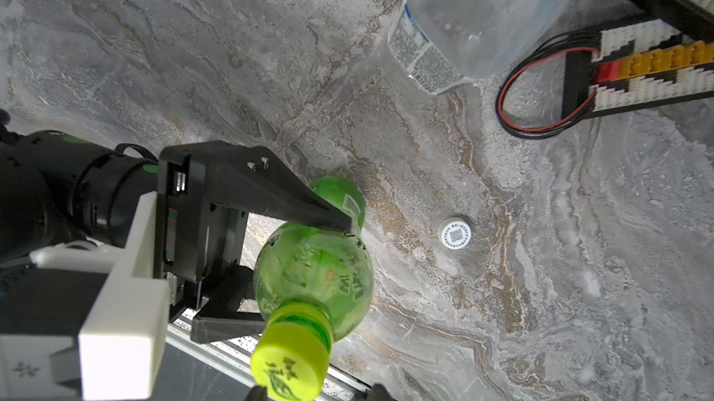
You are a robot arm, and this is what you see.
### If this shot were displayed mirrored, like a selfie preview, is the whitish cap at [455, 233] on the right or left of the yellow-green cap at [288, 365]?
left

### With a dark bar growing down from the image's top, would the whitish cap at [455, 233] stay uncovered longer than the yellow-green cap at [288, 365]?
no

### Scanning the image column by column from right to left, which do you reach first, the yellow-green cap at [288, 365] or the whitish cap at [455, 233]?
the whitish cap

### After mirroring the image top-to-bottom, which would appear higher, the whitish cap at [455, 233] or the yellow-green cap at [288, 365]?
the yellow-green cap

### If both were identical tools, which would look smaller to this wrist camera, the whitish cap at [455, 233] or the yellow-green cap at [288, 365]?
the whitish cap

